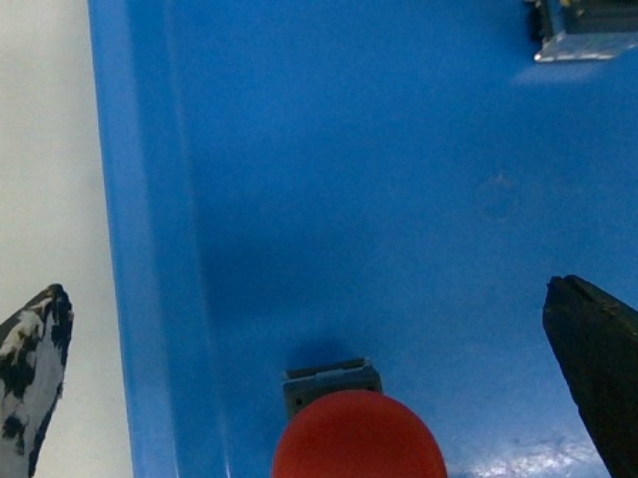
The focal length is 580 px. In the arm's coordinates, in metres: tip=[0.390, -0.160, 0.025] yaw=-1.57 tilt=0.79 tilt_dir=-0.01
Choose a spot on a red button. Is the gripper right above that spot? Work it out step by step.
Red button: at (359, 464)
Where the gripper would land: (288, 315)
Error right in the picture ≈ 0.012 m
Error up in the picture ≈ -0.034 m
Picture right, in the arm's axes = (cos(yaw), sin(yaw)) = (cos(-1.57), sin(-1.57)) = (0.001, -1.000)
Picture up, in the arm's axes = (-sin(yaw), cos(yaw)) = (1.000, 0.001)
Move = error right * picture right + error up * picture up = 0.012 * (0.001, -1.000) + (-0.034) * (1.000, 0.001) = (-0.034, -0.012) m
New position = tip + move = (0.390, -0.160) + (-0.034, -0.012) = (0.356, -0.172) m
Length of the move = sqrt((-0.034)^2 + (-0.012)^2) = 0.036 m
Lined up (within 0.02 m)? 0.036 >= 0.02, so no
